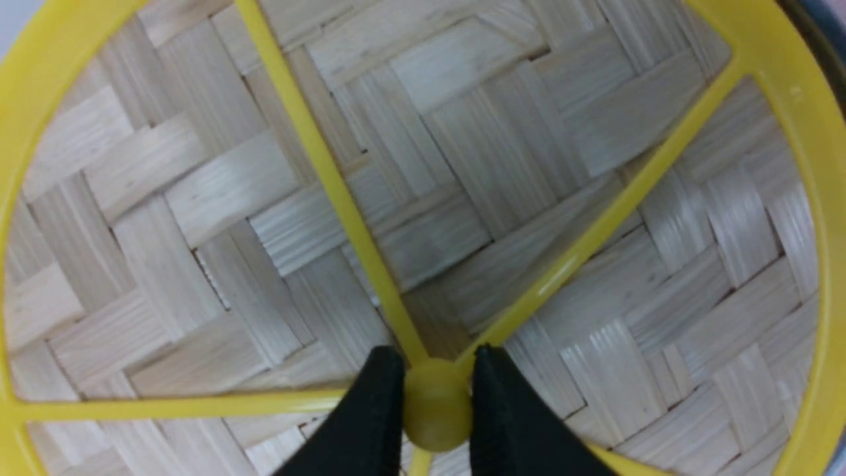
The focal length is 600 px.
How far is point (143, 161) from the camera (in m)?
0.123
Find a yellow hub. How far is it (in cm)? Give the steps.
Position in the image: (436, 405)
Opposite edges: (437, 359), (437, 451)
Size in the image = 451 - 359 = 92 px
True size: about 1.7 cm
Distance = focal length * true size / size in the image = 600 * 1.7 / 92 = 11.1 cm
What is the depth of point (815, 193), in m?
0.140
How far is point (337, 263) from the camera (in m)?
0.122
